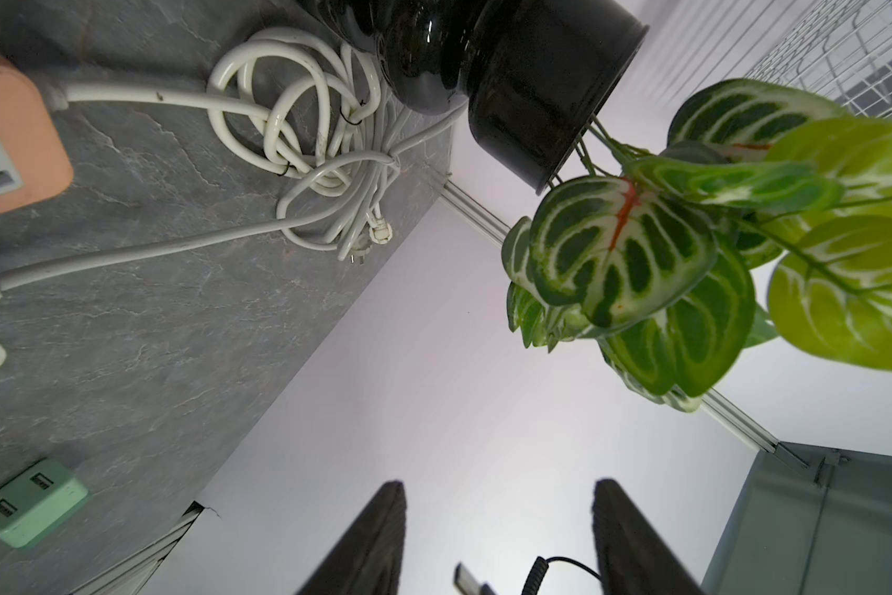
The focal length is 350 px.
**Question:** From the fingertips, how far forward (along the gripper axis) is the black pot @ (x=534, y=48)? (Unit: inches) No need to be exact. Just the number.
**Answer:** 5

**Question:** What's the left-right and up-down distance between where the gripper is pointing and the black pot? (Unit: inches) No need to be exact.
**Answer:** 1 to the right, 4 up

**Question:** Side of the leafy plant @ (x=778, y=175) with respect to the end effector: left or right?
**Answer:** right

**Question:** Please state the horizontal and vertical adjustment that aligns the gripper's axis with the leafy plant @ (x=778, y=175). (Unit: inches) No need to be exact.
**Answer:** 3 to the right, 3 up

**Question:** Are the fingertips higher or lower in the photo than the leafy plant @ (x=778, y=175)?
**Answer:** lower

